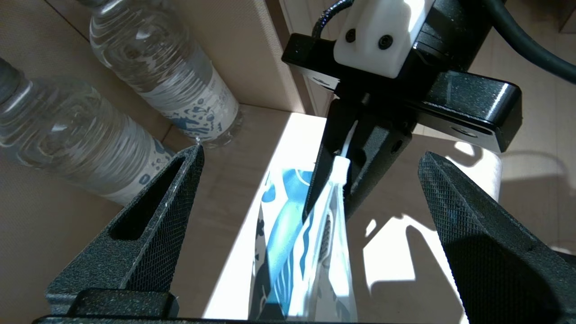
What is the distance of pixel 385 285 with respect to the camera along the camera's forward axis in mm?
230

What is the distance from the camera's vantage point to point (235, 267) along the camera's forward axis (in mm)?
270

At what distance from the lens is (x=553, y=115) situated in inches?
33.75

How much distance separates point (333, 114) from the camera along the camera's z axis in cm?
15.6

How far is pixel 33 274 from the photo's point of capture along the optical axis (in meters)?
0.268

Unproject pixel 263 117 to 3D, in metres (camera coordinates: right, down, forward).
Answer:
(-0.027, -0.057, 0.337)

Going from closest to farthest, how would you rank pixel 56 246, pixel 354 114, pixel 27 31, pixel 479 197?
pixel 479 197, pixel 354 114, pixel 27 31, pixel 56 246

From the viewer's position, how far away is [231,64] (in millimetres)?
289

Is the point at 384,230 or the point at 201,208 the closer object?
the point at 384,230

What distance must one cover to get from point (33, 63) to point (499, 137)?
1.026ft

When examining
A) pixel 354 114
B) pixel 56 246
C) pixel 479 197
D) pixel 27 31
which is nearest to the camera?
pixel 479 197

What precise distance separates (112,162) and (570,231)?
3.408 feet

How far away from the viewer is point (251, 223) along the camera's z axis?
0.936ft

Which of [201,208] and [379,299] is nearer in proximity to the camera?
[379,299]

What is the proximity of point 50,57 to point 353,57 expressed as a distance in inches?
9.88

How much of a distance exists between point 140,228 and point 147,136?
196 mm

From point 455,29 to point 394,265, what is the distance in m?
0.178

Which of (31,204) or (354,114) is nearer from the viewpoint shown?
(354,114)

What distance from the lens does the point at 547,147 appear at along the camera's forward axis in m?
0.828

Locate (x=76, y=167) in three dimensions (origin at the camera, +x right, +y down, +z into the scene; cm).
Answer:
(-15.3, 0.0, 21.2)

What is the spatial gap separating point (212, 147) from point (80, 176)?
13.7 centimetres

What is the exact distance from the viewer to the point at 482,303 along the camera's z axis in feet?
0.259

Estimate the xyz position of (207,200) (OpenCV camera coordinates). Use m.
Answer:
(-0.083, 0.035, 0.309)
